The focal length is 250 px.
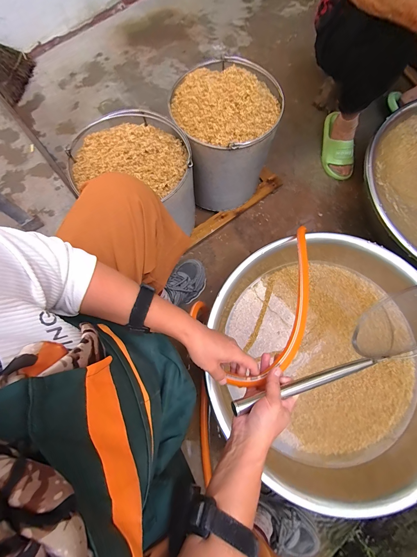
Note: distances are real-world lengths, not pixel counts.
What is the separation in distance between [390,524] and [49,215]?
126.8 centimetres

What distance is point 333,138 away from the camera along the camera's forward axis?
0.93 meters

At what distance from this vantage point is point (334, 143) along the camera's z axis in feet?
3.05

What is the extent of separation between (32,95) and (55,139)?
0.720 ft

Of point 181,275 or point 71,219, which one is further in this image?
point 181,275

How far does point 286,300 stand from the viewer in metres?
0.78

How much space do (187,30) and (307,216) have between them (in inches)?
41.50

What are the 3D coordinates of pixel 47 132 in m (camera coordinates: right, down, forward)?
(-0.657, -0.597, 1.030)

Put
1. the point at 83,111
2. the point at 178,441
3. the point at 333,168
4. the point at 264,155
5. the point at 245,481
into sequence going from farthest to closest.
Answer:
the point at 83,111 > the point at 333,168 > the point at 264,155 > the point at 178,441 > the point at 245,481

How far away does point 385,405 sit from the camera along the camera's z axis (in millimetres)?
705

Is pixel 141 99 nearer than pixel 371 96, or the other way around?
pixel 371 96

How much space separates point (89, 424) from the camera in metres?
0.19

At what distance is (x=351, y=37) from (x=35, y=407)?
0.93 meters

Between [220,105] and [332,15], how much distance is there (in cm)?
49.6

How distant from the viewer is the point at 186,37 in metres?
1.16

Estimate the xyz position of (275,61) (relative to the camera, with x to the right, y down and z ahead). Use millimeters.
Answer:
(298, -964, 1120)

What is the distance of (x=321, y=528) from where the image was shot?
2.271 feet

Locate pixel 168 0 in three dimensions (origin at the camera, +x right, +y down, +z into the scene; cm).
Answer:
(-18.9, -131.6, 119.5)

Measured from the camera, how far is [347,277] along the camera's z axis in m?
0.79

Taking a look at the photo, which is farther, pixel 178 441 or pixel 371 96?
pixel 371 96

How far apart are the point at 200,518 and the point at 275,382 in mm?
184

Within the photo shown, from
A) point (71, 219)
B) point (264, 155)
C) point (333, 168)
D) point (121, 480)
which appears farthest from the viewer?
point (333, 168)

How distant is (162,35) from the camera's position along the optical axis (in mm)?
1148
